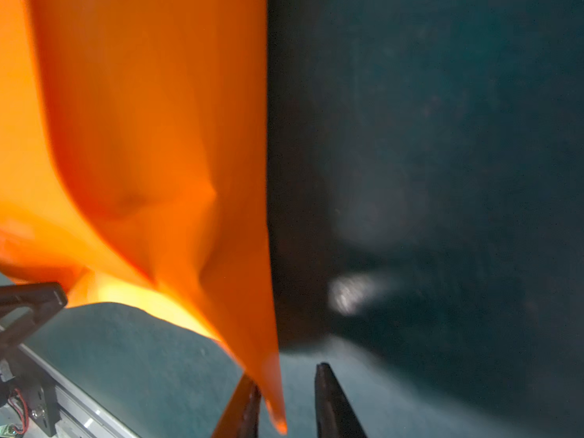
Q: lateral offset of the orange wrapping paper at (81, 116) from the end effector's fingertips. Tell me briefly. Answer: About 43 mm left.
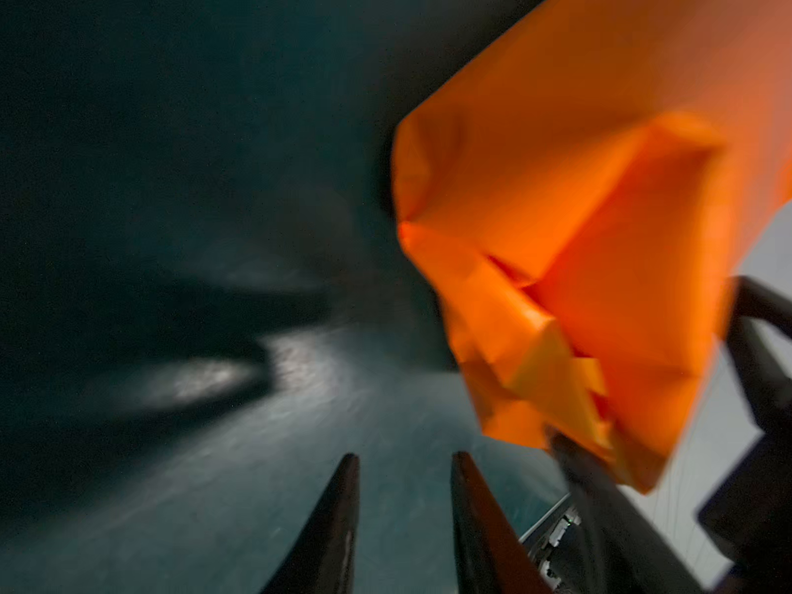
Q: lateral offset of the orange wrapping paper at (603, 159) from the end effector's fingertips. Tell me briefly. Answer: About 44 mm right.
